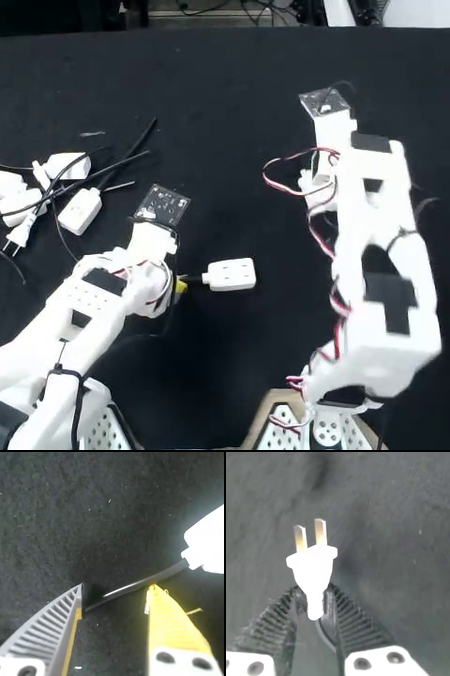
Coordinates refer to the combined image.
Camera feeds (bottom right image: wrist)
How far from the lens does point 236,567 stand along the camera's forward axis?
0.140 meters

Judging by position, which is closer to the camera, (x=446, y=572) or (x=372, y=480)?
(x=372, y=480)

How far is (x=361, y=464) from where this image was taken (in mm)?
125

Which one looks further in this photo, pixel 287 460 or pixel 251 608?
pixel 251 608

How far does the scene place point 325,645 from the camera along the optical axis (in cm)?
16.7

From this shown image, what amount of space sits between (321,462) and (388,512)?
5.1 centimetres

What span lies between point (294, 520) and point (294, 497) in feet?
0.047

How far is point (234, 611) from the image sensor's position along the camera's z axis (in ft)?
0.496

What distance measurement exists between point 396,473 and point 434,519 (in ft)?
0.125

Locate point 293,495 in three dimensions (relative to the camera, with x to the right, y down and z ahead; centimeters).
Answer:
(-2.7, -4.2, 12.8)

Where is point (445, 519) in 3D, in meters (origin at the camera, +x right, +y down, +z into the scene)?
(0.069, -0.029, 0.141)

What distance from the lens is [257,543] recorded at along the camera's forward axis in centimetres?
13.6

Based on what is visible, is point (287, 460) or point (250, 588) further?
point (250, 588)

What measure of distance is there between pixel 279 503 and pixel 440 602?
13.4cm

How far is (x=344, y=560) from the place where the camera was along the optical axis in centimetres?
14.5

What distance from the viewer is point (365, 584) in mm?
152

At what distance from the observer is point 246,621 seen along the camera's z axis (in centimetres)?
15.4
